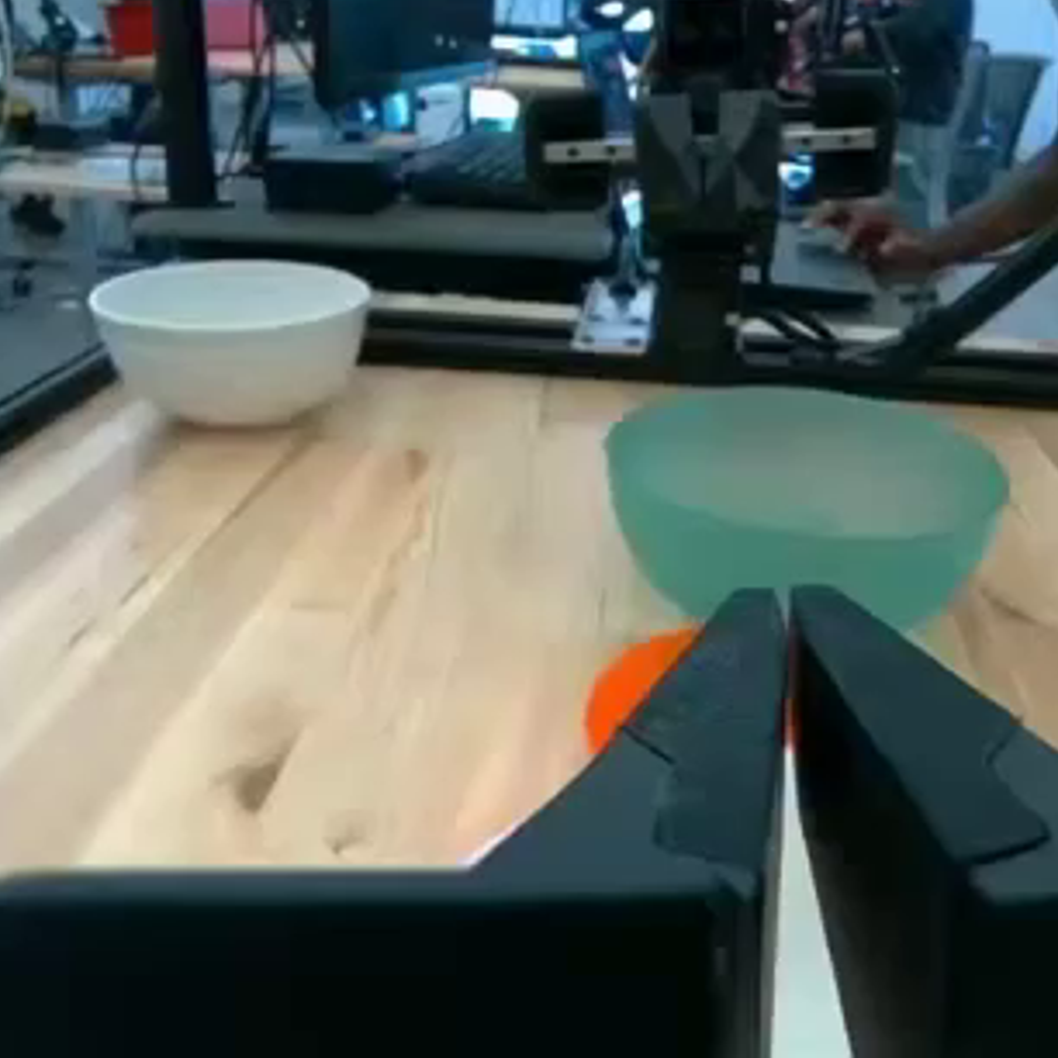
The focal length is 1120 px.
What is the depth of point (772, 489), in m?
0.55
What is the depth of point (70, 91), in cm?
384.8
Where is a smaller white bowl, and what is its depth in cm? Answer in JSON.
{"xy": [229, 333], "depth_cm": 58.0}
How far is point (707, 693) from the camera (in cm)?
7.9
